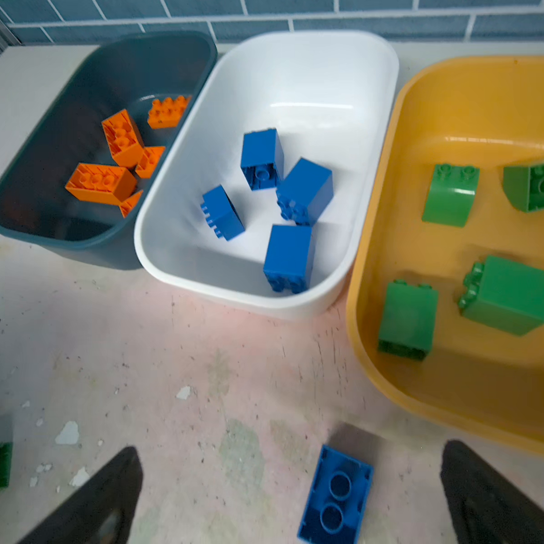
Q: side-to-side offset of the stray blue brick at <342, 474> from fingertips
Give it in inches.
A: right 1.3 inches
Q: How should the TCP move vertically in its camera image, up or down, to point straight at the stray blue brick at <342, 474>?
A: down
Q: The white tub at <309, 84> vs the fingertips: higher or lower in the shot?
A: higher
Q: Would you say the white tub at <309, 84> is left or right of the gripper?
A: right
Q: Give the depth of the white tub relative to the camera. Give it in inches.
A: 12.2 inches
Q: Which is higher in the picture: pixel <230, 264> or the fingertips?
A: pixel <230, 264>
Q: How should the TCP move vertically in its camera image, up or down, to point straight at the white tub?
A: up
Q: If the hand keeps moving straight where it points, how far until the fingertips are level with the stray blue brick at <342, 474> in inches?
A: 2.1 inches
